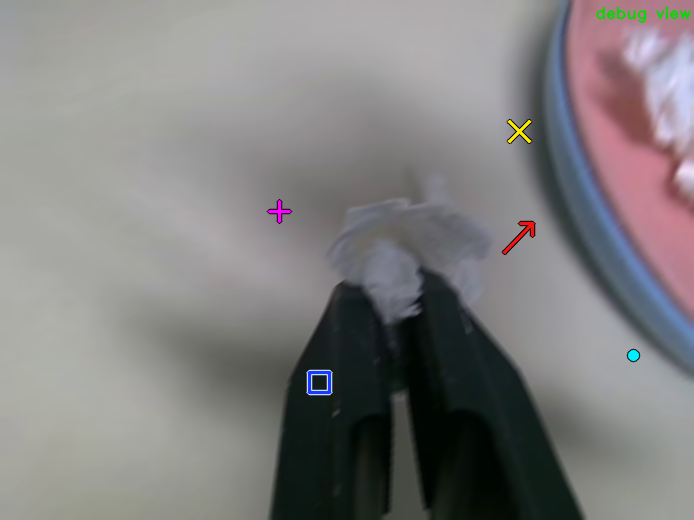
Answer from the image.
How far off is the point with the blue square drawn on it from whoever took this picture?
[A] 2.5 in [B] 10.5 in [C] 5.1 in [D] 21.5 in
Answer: A
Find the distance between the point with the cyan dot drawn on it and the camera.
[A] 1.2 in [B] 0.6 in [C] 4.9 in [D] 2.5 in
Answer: C
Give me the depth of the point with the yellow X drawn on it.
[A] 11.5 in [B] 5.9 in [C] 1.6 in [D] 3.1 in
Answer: B
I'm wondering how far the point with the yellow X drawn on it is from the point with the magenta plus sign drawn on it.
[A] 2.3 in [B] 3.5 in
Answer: B
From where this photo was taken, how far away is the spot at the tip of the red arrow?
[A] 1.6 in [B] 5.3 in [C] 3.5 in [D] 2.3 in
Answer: B
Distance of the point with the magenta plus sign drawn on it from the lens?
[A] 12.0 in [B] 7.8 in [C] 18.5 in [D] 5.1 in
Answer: D
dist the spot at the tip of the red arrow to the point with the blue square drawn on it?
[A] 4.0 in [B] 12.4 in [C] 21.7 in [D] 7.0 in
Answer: A
